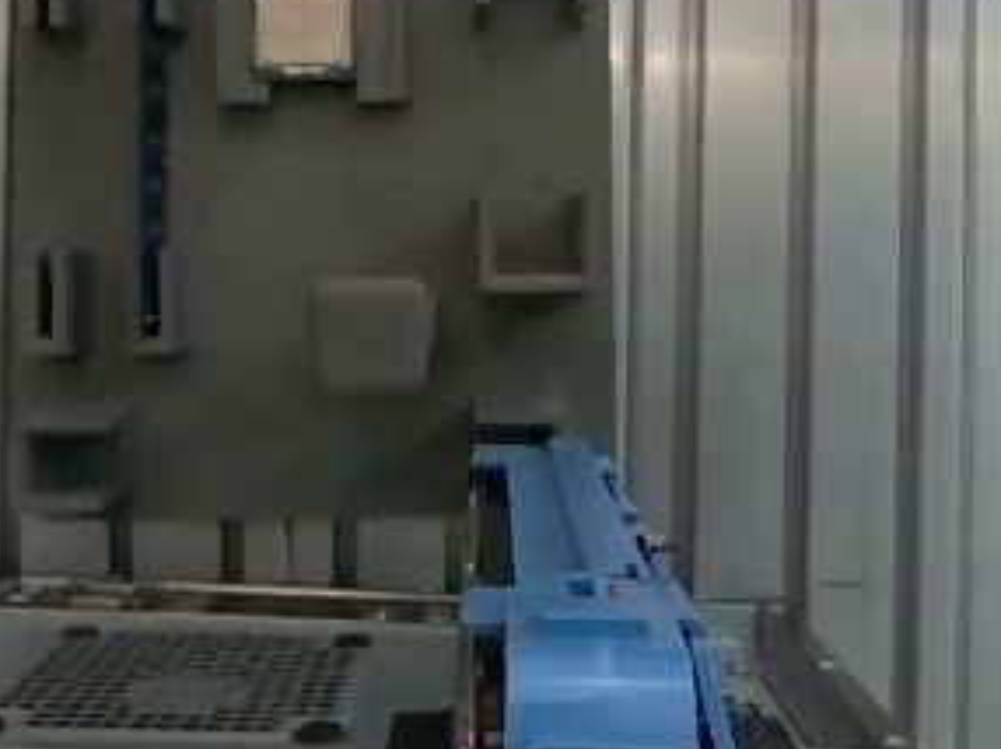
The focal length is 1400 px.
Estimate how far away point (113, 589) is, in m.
0.47
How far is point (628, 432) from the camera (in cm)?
49.3
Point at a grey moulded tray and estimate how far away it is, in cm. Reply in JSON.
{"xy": [302, 229], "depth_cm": 48.4}
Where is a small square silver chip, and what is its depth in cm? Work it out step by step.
Pixel: (302, 26)
Endpoints: (253, 26), (351, 26)
Size in pixels = 351 - 253 = 98 px
Real size ~ 3.3 cm
Distance = focal length * real size / size in pixels = 1400 * 3.3 / 98 = 47.1 cm
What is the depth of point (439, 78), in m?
0.48
